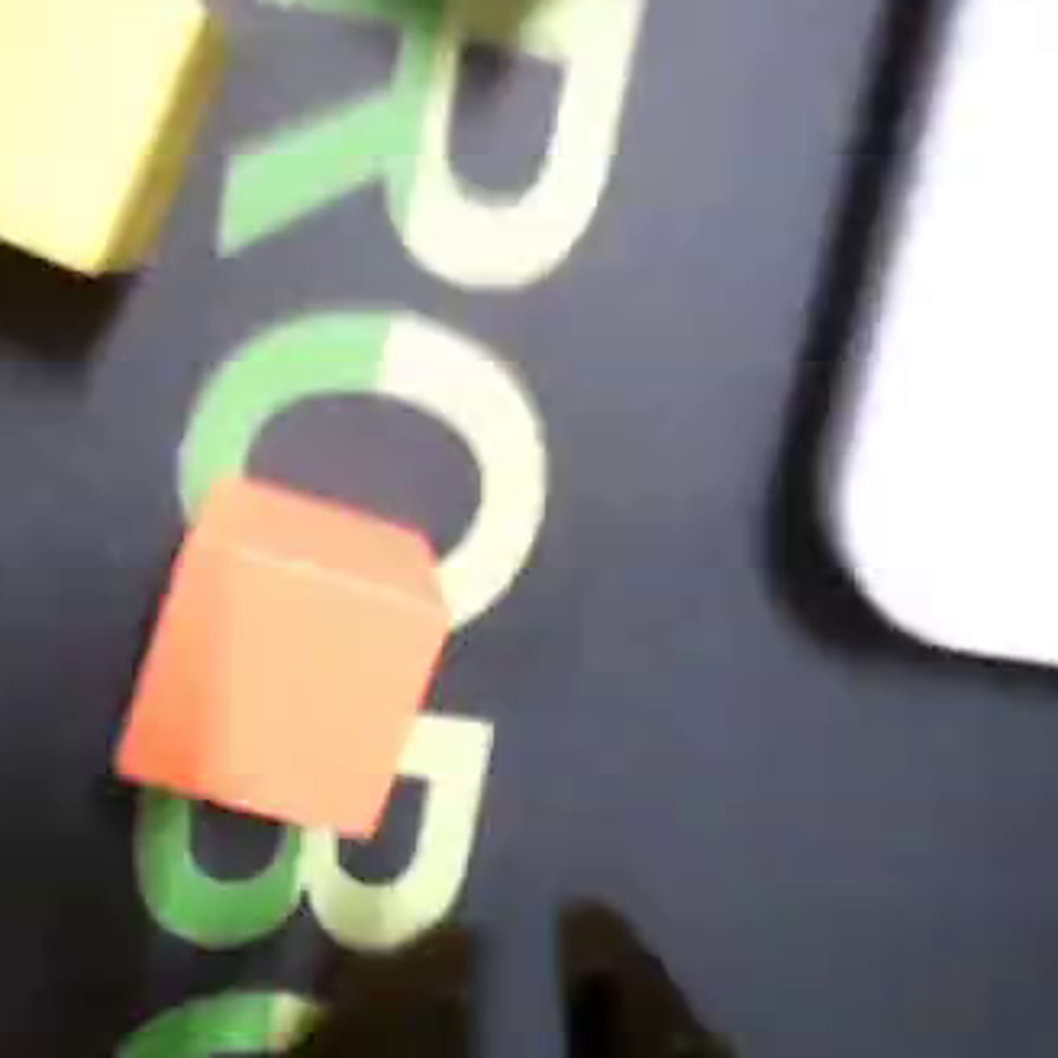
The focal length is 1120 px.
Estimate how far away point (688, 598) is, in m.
0.126
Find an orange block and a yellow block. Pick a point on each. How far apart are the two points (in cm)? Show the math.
Orange block: at (298, 640), depth: about 10.2 cm
Yellow block: at (11, 69), depth: about 8.5 cm
Gap in the image plane: about 5.0 cm
Depth gap = 10.2 - 8.5 = 1.7 cm
Distance = sqrt(gap in the image plane^2 + depth gap^2) = sqrt(5.0^2 + 1.7^2) = 5.3 cm
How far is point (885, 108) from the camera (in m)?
0.115
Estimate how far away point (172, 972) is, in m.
0.137
